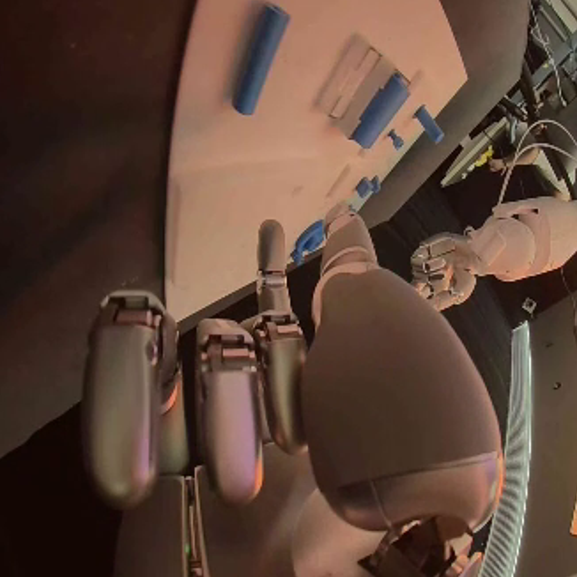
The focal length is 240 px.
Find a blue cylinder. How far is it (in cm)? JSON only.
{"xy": [392, 98], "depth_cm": 16.4}
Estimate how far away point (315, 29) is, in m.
0.107
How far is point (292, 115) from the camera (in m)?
0.159
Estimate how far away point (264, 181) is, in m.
0.204
